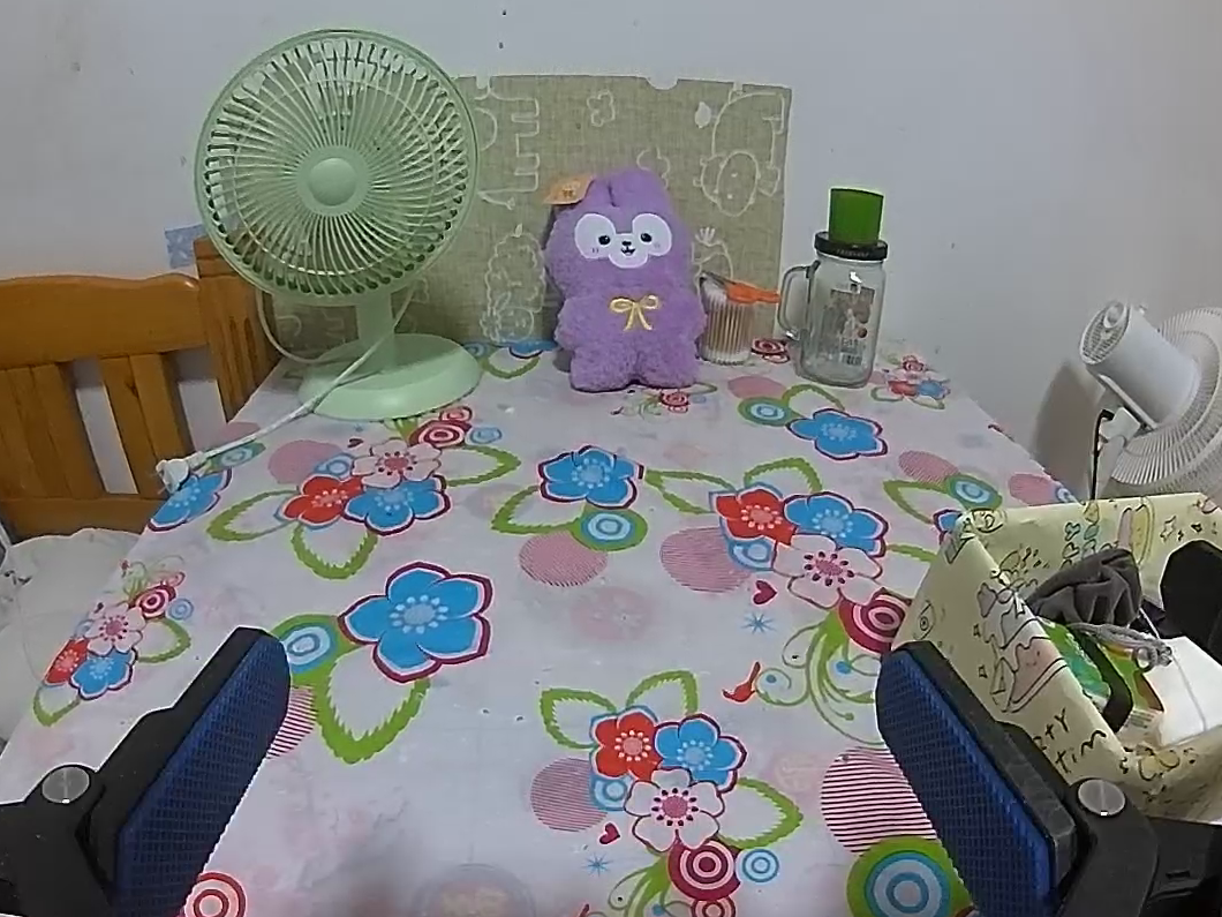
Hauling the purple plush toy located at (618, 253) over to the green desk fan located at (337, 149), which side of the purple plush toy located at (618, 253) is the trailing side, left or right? Right
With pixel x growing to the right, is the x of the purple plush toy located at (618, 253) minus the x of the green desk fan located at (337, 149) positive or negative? Positive
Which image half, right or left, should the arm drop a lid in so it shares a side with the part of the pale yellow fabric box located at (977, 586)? Right
